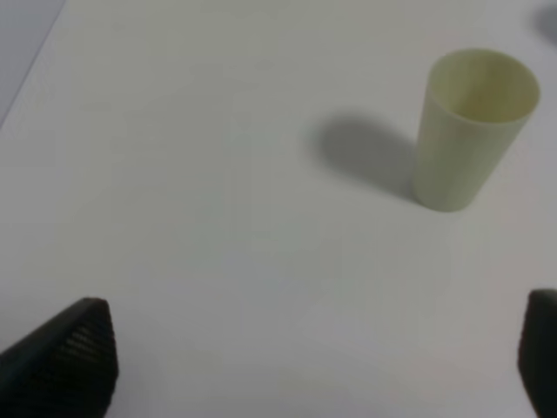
For the pale green cup, is its width over 3.9 centimeters?
Answer:
yes
The pale green cup — real length?
Answer:
11.1 centimeters
distance from camera to the pale green cup?
Answer:
29.8 centimeters
